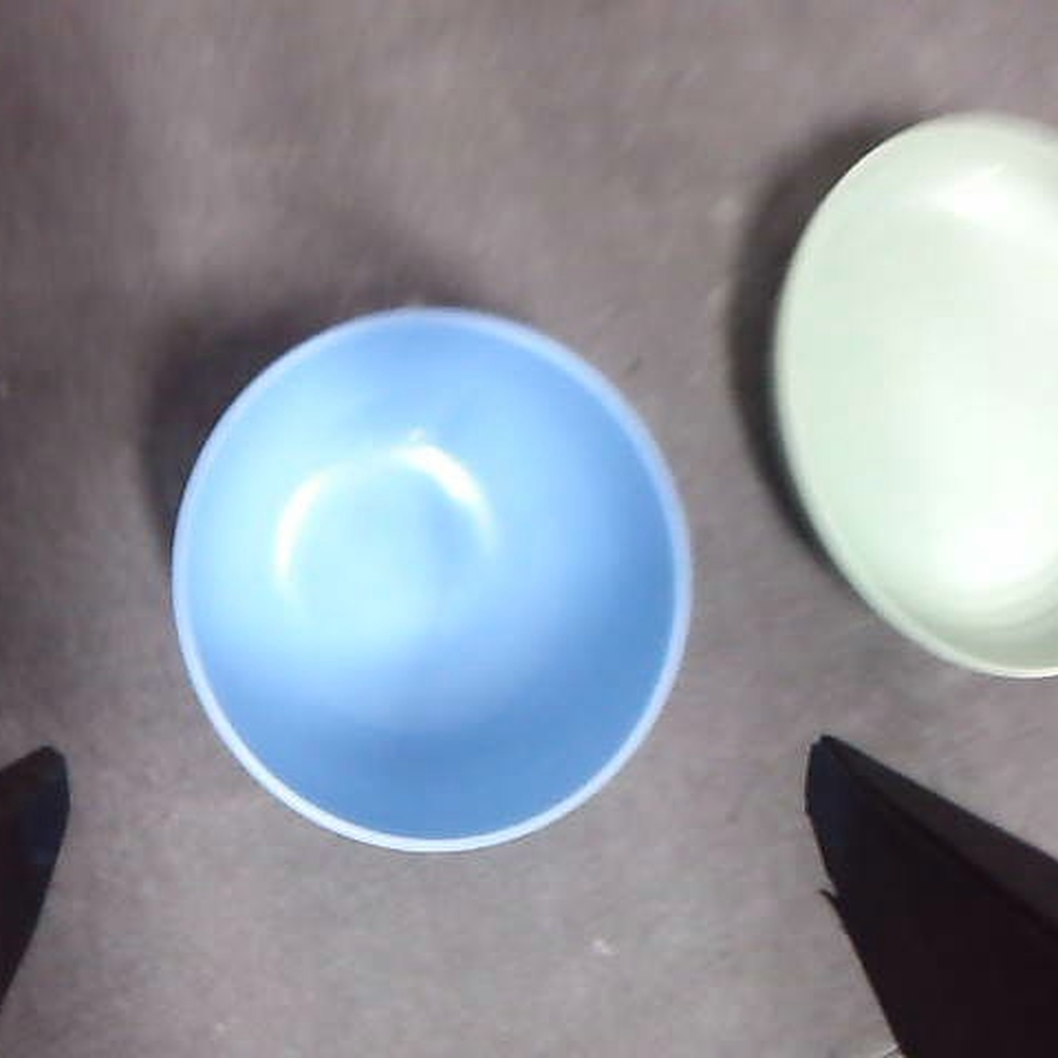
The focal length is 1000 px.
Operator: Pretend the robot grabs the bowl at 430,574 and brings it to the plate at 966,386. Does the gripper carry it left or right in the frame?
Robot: Right
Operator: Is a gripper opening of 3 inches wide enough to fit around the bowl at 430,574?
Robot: No
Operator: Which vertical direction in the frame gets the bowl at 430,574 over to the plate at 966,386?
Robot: Up
